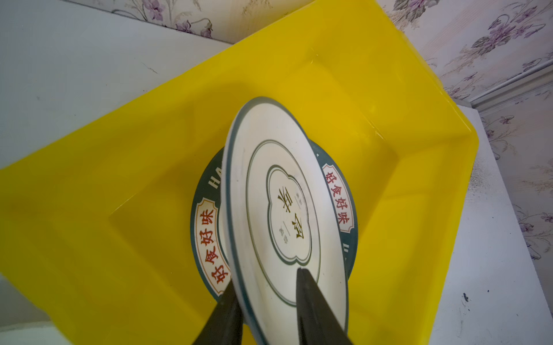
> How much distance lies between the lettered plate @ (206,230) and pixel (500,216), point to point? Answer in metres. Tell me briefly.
Measured point to point, the lettered plate @ (206,230) and pixel (500,216) are 0.592 m apart.
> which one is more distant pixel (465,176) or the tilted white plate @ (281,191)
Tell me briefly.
For pixel (465,176) versus the tilted white plate @ (281,191), the deeper object is pixel (465,176).
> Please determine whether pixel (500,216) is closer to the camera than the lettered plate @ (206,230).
no
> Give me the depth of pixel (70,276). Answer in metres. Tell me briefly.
The depth of pixel (70,276) is 0.084 m.
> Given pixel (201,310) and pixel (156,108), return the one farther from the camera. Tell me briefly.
From the camera's viewpoint, the farther of pixel (201,310) and pixel (156,108) is pixel (201,310).
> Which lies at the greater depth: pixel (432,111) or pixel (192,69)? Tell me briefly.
Comparing pixel (432,111) with pixel (192,69), the object at greater depth is pixel (432,111).
